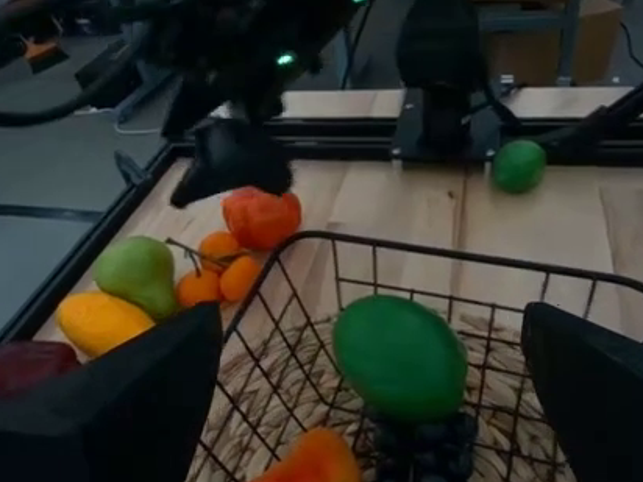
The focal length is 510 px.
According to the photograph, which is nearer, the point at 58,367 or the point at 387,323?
the point at 387,323

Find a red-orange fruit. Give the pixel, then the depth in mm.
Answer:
(261,217), 494 mm

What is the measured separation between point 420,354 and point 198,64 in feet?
0.718

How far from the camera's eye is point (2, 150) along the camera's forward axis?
2767mm

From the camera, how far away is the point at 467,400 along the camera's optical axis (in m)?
0.363

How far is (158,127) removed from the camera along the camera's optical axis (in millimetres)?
2694

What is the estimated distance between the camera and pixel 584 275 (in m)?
0.263

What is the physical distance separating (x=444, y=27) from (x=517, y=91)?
0.821 ft

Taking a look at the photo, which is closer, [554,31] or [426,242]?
[426,242]

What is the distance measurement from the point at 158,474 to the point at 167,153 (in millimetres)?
657

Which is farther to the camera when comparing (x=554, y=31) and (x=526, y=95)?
(x=554, y=31)

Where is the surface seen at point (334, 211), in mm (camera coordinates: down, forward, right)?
(-33, 563, 15)

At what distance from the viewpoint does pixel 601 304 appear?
1.354 ft

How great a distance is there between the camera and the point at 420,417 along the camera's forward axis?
0.277 m

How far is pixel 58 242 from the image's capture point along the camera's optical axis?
6.768ft

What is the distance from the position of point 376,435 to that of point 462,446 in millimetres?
53

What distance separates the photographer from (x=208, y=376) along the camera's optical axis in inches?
3.81

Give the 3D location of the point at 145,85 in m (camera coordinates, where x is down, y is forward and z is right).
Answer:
(-0.898, 2.924, -1.008)
